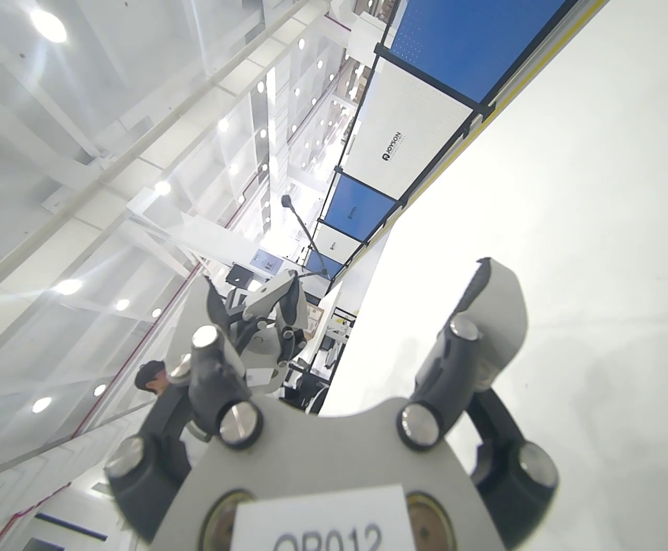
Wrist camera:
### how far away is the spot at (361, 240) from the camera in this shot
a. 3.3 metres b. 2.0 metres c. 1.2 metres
a.

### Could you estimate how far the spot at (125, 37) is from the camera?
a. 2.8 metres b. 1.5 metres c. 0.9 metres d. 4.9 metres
a.

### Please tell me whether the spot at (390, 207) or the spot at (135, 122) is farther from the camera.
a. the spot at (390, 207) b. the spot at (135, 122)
b.

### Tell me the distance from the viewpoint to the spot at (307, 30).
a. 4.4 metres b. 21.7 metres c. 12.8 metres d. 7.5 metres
a.

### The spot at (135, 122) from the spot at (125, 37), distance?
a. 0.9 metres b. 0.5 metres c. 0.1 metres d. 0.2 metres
a.

